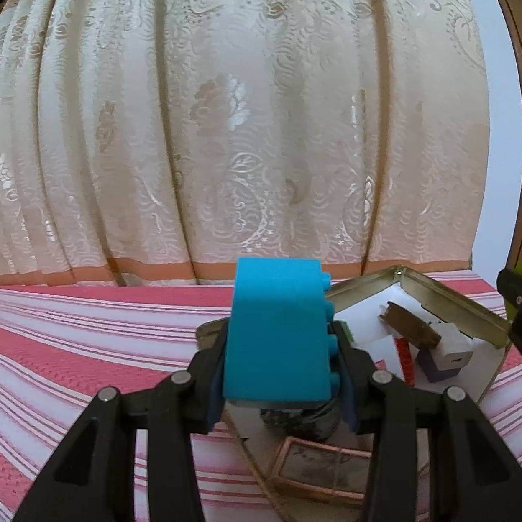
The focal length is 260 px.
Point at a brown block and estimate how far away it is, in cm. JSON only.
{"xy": [409, 325], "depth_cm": 23.3}
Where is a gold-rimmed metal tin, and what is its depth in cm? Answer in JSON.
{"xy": [451, 302], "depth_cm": 26.9}
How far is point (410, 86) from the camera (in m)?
0.254
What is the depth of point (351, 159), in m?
0.315
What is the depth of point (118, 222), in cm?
34.6
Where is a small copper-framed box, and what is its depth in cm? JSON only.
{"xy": [322, 468], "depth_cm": 12.0}
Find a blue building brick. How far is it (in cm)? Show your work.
Pixel: (278, 334)
Edge pixels: (227, 332), (329, 335)
Span in pixels = sqrt((329 - 227)^2 + (335 - 332)^2) = 102 px
Physical span: about 3.7 cm
Distance from the camera = focal length * physical span / span in pixels = 260 * 3.7 / 102 = 9.4 cm
